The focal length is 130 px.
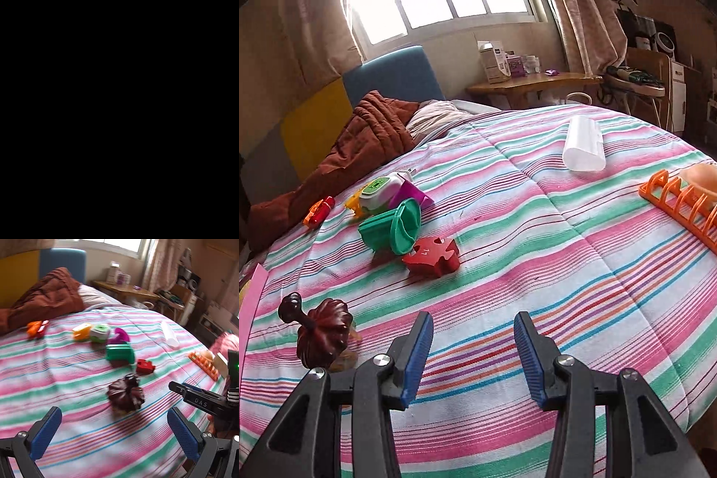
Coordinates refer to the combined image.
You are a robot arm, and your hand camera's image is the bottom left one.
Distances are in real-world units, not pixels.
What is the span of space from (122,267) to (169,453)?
1.672 m

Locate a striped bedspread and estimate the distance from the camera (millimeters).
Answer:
(78, 411), 183 millimeters

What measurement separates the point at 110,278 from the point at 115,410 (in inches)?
45.76

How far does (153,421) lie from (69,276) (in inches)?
26.81

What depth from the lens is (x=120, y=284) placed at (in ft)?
3.878

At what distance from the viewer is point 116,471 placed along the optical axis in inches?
4.74

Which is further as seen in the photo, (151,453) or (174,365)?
(174,365)

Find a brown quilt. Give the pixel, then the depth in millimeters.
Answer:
(43, 298), 367 millimeters

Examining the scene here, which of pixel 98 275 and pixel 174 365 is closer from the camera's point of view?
pixel 174 365

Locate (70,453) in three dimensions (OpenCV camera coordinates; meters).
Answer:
(-0.067, 0.129, 0.127)

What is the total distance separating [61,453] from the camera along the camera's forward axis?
0.124m

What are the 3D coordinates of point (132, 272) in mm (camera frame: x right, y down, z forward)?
(176, -1120, 1361)

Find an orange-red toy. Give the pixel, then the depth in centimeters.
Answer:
(36, 328), 30.0 centimeters

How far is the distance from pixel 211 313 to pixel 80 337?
2865mm

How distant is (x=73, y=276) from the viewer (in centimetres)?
77.5

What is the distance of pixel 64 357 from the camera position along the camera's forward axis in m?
0.272

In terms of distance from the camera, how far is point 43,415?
159 millimetres

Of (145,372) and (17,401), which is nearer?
(17,401)

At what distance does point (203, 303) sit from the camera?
2.094 meters

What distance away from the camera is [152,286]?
1433 millimetres
